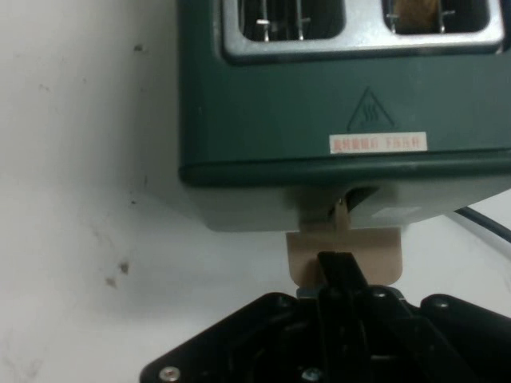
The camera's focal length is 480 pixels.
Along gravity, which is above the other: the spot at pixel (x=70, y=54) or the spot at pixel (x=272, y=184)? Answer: spot at pixel (x=272, y=184)
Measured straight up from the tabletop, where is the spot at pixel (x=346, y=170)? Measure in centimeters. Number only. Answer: 15.8
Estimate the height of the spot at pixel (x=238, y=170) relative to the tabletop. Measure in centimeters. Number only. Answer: 15.8
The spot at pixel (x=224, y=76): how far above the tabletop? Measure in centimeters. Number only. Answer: 16.1
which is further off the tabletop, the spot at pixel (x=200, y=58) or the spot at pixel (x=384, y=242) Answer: spot at pixel (x=200, y=58)
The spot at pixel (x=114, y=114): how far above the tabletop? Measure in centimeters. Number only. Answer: 0.0
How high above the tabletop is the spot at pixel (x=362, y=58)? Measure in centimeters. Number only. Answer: 16.2
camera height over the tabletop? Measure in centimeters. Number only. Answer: 31.2
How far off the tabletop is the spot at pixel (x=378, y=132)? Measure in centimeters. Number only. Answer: 16.2
